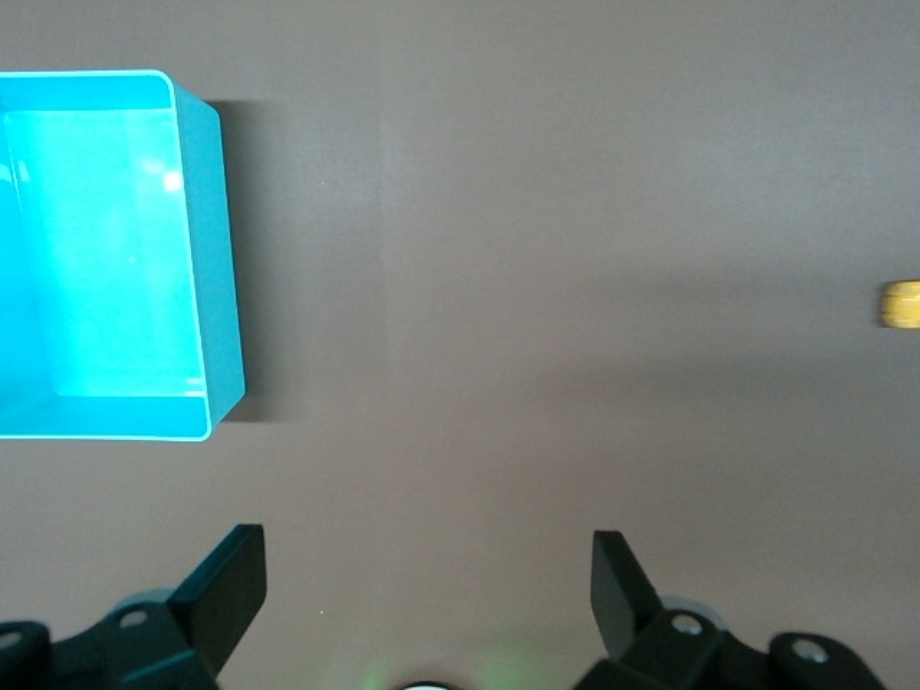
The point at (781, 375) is 0 mm above the table.
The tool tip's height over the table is 430 mm.
